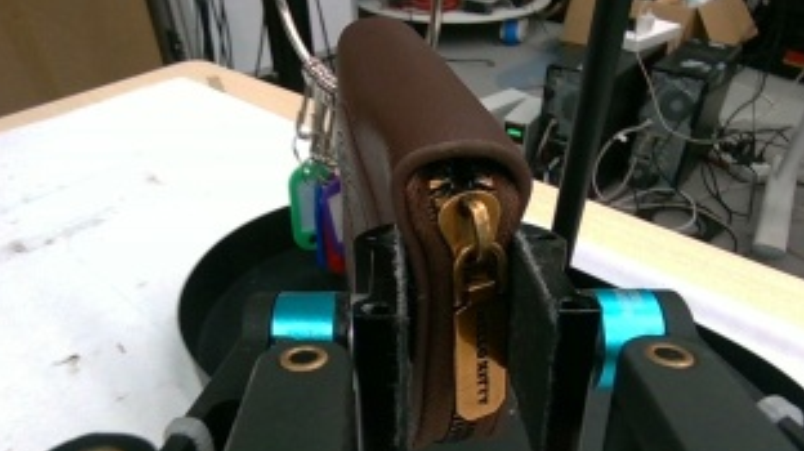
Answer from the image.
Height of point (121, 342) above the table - 0.0 inches
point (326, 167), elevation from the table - 2.9 inches
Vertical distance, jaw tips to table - 4.6 inches
